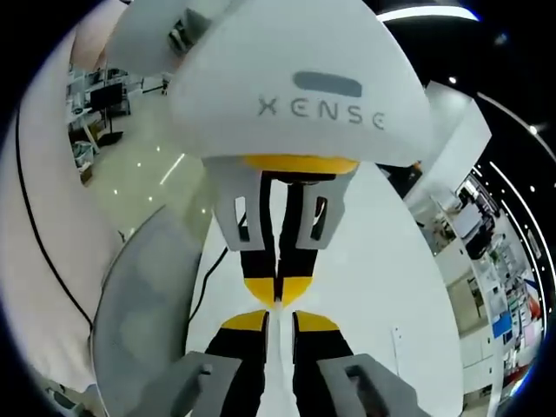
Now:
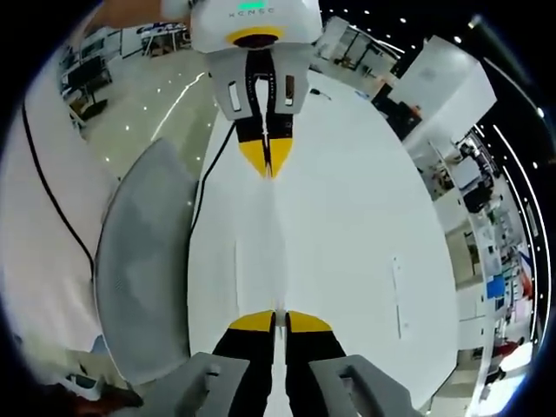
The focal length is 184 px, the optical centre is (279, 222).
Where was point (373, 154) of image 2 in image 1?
[377, 220]
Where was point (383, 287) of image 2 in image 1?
[383, 355]
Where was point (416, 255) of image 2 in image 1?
[418, 319]
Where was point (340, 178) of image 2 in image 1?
[343, 250]
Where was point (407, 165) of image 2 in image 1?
[410, 226]
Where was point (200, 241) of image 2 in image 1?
[200, 312]
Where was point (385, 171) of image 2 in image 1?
[388, 237]
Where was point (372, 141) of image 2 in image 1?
[375, 205]
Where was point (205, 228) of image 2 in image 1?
[206, 298]
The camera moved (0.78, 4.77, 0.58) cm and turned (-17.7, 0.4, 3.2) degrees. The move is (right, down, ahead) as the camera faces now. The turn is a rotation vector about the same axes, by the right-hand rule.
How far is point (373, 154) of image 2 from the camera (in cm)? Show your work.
Same point in image 1: (377, 220)
Lens distortion: too large to triangulate
Depth: about 75.6 cm
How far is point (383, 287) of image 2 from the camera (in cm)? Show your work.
Same point in image 1: (383, 355)
Lens distortion: too large to triangulate
Depth: about 45.2 cm
